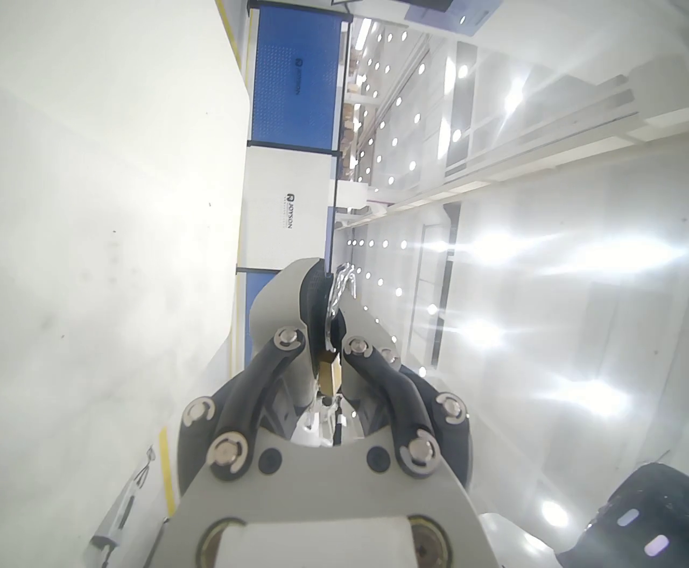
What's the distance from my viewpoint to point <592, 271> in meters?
~2.94 metres.
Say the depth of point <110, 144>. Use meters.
~0.19 metres.
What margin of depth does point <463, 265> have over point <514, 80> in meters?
~1.43 metres.
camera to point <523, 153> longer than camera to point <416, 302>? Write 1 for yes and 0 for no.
0
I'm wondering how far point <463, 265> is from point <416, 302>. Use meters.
~1.41 metres.
